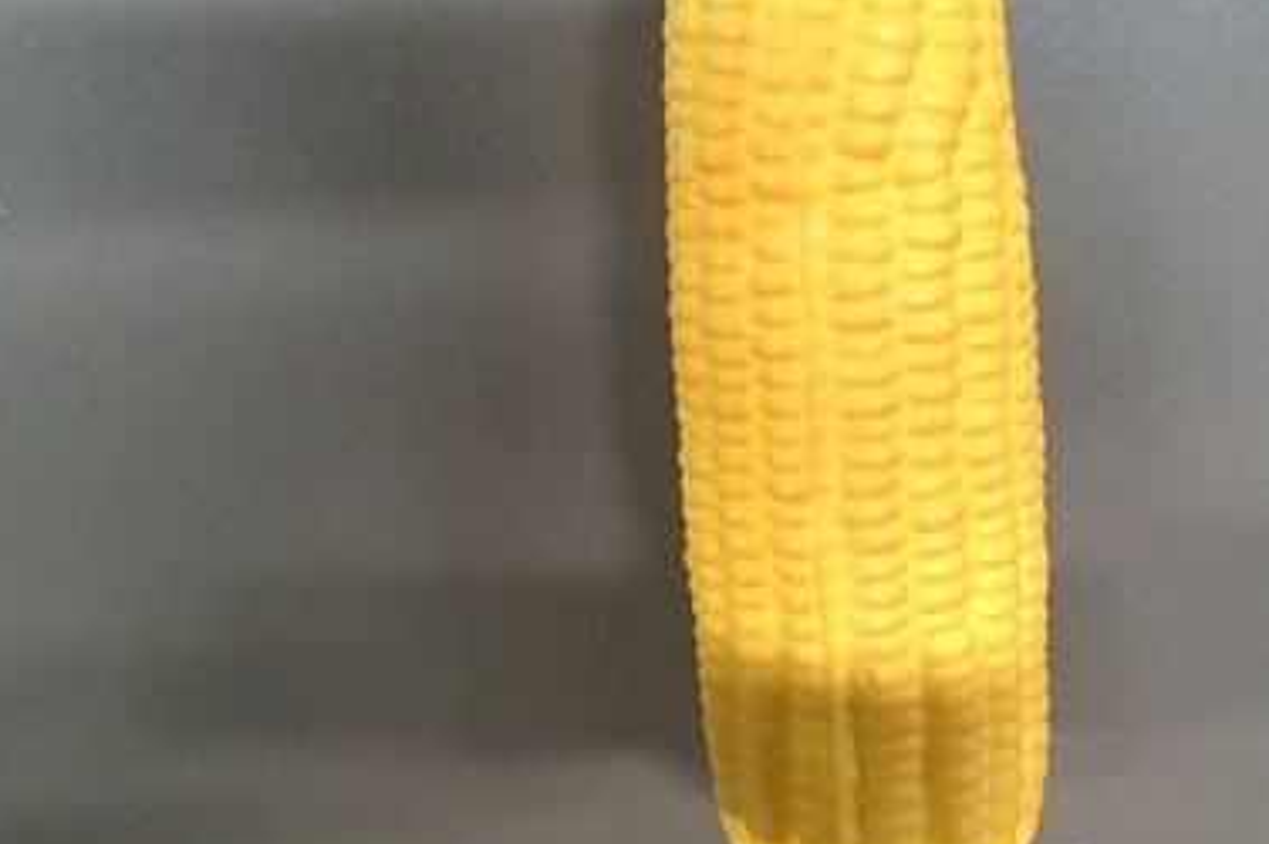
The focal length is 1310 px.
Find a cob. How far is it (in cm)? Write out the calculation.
Position in the image: (848, 254)
Edges: (673, 323), (1034, 298)
Size in the image = √((1034 − 673)² + (323 − 298)²) = 362 px
True size ≈ 4.6 cm
Depth = focal length × true size / size in the image = 1310 × 4.6 / 362 = 16.6 cm
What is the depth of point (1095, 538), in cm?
21.1
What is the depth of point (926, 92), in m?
0.15
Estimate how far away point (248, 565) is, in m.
0.22
